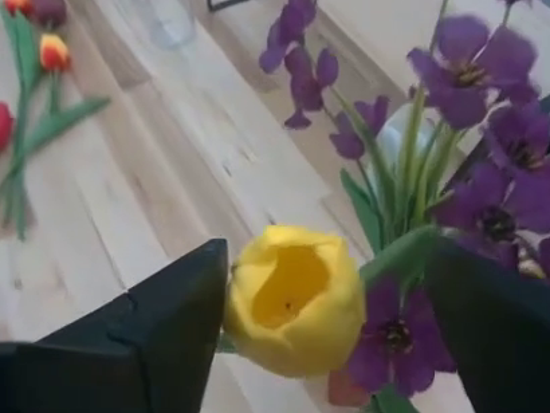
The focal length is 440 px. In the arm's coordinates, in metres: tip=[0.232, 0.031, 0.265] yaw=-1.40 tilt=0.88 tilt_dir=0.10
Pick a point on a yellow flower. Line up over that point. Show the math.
Yellow flower: at (293, 298)
Spot straight below the gripper: (327, 252)
Offset right in the picture ≈ -0.008 m
Offset up in the picture ≈ -0.012 m
Picture right, in the arm's axes = (cos(yaw), sin(yaw)) = (cos(-1.40), sin(-1.40)) = (0.170, -0.985)
Picture up, in the arm's axes = (-sin(yaw), cos(yaw)) = (0.985, 0.170)
Move = offset right × picture right + offset up × picture up = -0.008 × (0.170, -0.985) + (-0.012) × (0.985, 0.170) = (-0.013, 0.006) m
New position = tip + move = (0.232, 0.031) + (-0.013, 0.006) = (0.219, 0.037) m
Length of the move = √((-0.013)² + 0.006²) = 0.014 m
Lined up before moving (within 0.02 m)? 0.014 < 0.02, so yes
